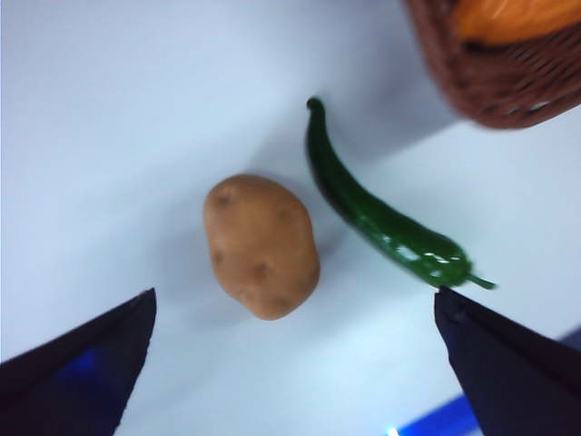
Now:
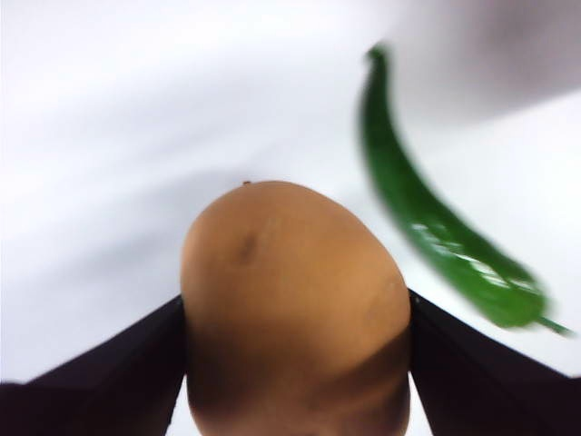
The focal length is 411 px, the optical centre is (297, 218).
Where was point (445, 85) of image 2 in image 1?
[367, 116]
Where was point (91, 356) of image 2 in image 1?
on the gripper
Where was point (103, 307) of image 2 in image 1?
hidden
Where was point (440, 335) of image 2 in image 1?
on the gripper
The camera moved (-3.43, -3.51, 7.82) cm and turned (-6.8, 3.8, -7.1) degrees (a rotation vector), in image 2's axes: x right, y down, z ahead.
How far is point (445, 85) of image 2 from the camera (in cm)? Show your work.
Match in image 1: (367, 116)
Lens distortion: small
Without the rotation = (367, 116) rotated by (6.8, -3.8, 7.1) degrees = (357, 72)
Disparity in x = 357 − 445 = -88 px
Pixels from centre = 357 − 297 = 60 px
Depth = (focal length × move right − pixels from centre × move ahead) / disparity = (411 × (-3.43) − 60 × 7.82) / (-88) = (-1409.73 − 469.2) / (-88) = -1878.93 / (-88) = 21.4 cm
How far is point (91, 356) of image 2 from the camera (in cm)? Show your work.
Match in image 1: it moves with the camera, so can't triangulate
Depth by eye ≈ 8.9 cm
